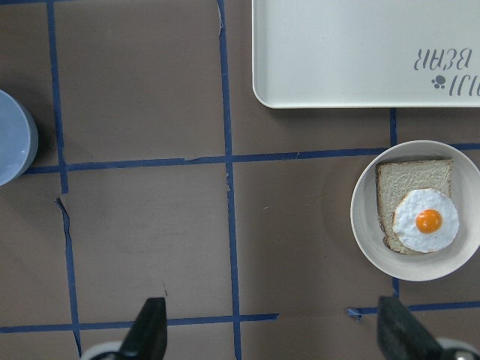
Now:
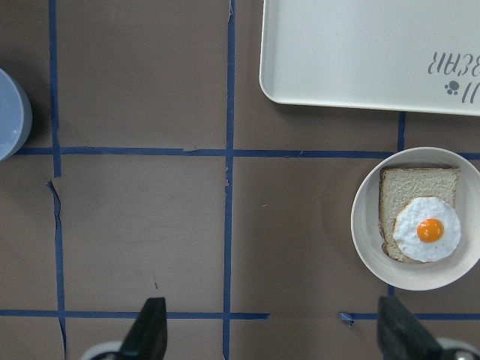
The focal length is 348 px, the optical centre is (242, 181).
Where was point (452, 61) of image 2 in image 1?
[437, 57]
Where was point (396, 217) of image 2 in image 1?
[394, 210]
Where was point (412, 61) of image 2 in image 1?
[398, 59]
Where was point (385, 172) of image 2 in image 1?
[381, 167]
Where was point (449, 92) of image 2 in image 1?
[436, 86]
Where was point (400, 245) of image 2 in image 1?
[401, 238]
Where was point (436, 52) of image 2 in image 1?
[420, 50]
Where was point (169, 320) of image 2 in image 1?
[179, 325]
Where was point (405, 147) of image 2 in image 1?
[398, 142]
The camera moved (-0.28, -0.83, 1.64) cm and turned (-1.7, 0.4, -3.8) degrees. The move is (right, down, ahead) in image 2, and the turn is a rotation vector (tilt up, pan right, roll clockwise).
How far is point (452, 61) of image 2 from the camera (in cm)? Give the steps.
Match in image 1: (437, 57)
Lens distortion: small
Without the rotation = (437, 57) rotated by (1.7, -0.4, 3.8) degrees = (444, 59)
Parallax in x = 444 - 452 = -8 px, too small to triangulate
Estimated depth ≈ 47.6 cm
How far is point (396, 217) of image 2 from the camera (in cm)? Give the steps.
Match in image 1: (394, 210)
Lens distortion: small
Without the rotation = (394, 210) rotated by (1.7, -0.4, 3.8) degrees = (389, 209)
Parallax in y = 209 - 217 = -8 px, too small to triangulate
Estimated depth ≈ 47.7 cm
